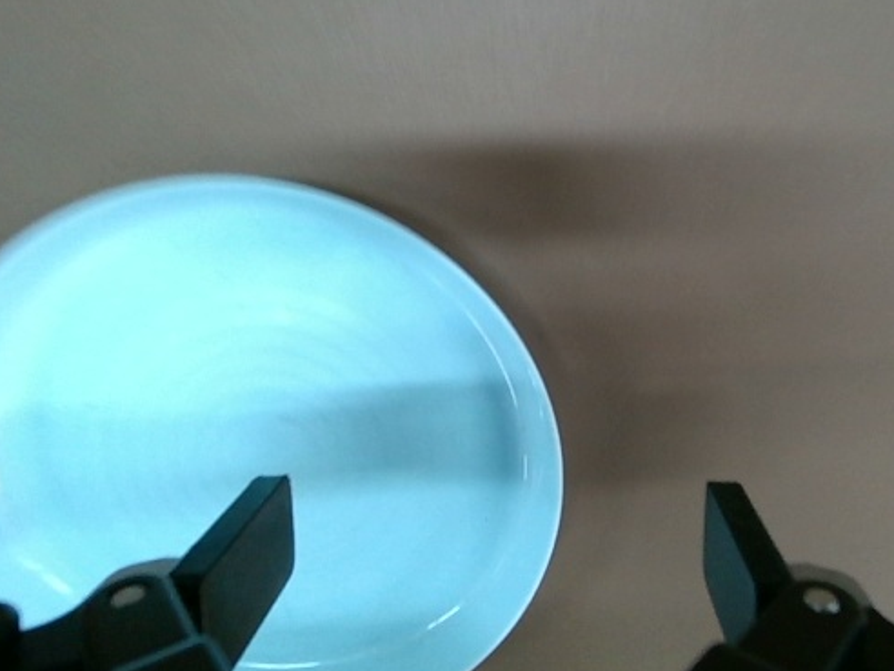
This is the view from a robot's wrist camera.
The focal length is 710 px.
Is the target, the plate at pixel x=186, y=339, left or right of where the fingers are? Left
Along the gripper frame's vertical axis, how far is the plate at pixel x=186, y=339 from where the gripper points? Up 2.5 cm
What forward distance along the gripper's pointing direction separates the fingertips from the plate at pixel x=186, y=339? 5.3 cm
